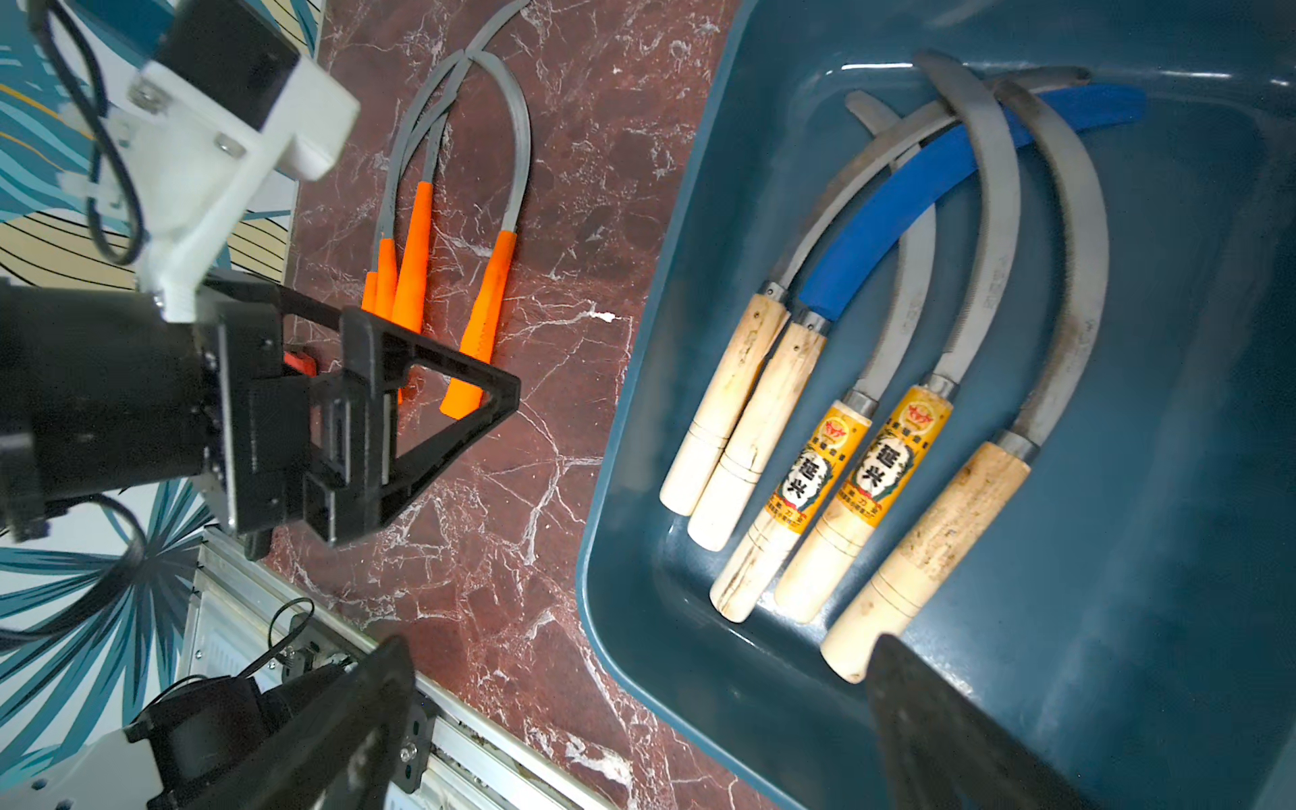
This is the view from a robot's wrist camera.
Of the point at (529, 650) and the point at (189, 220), the point at (529, 650) is lower.
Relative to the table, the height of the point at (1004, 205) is 2.0 centimetres.
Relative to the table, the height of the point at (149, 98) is 22.8 centimetres.
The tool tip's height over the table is 19.4 centimetres.
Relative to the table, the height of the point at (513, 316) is 0.0 centimetres.
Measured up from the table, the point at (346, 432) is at 19.8 centimetres.
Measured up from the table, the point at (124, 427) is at 22.9 centimetres.
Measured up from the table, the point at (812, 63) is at 2.2 centimetres.
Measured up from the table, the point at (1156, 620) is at 1.6 centimetres.
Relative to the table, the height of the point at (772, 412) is 2.8 centimetres.
